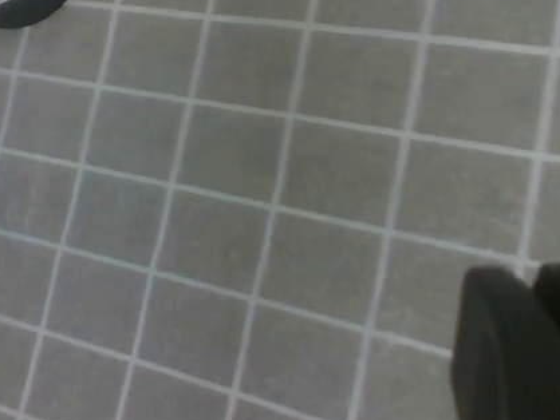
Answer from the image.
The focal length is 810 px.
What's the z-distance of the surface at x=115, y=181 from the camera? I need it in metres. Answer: 0.364 m
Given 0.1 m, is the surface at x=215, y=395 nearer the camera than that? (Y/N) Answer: N
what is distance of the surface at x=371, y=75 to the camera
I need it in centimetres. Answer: 33.4 cm
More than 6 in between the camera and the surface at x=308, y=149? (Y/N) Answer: Y
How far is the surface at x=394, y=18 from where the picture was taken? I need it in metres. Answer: 0.334 m
